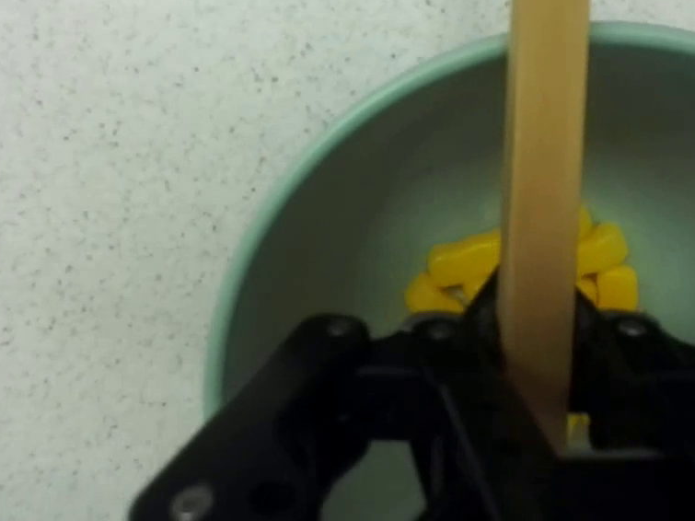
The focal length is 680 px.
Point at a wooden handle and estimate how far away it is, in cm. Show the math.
Location: (550, 95)
Opposite edges: (505, 161), (581, 164)
Span in the image = sqrt((581 - 505)^2 + (164 - 161)^2) = 76 px
Actual span: about 1.5 cm
Depth = focal length * actual span / span in the image = 680 * 1.5 / 76 = 13.4 cm
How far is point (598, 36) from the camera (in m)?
0.135
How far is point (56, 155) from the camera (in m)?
0.225
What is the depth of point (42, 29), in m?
0.217
